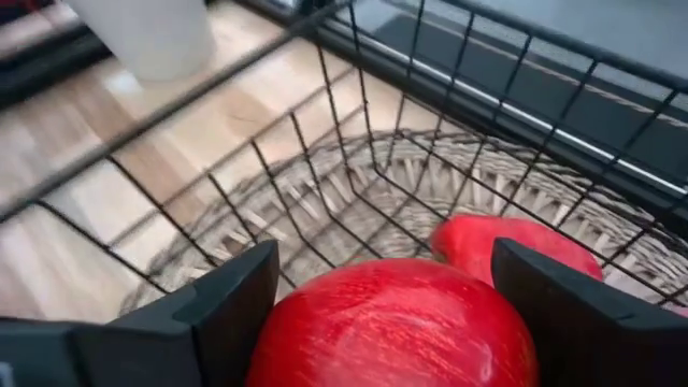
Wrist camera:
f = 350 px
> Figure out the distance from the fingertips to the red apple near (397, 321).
4.1 cm from the fingertips.
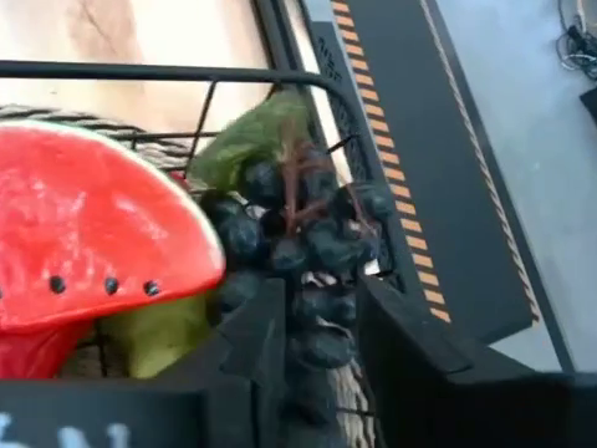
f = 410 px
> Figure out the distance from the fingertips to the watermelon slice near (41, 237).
8.0 cm from the fingertips.
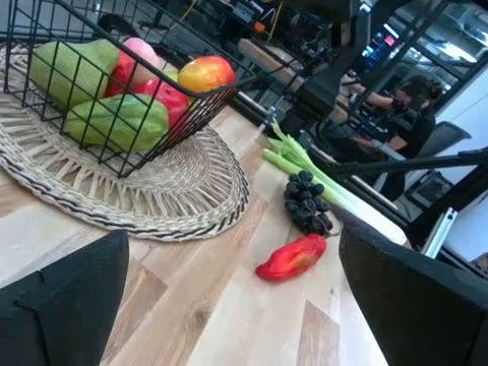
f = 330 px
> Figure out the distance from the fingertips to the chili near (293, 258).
27.3 cm from the fingertips.
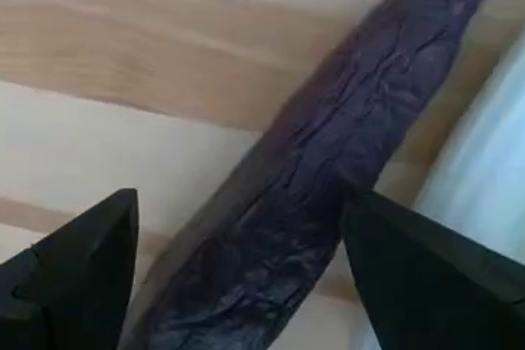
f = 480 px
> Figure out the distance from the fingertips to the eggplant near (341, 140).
2.7 cm from the fingertips.
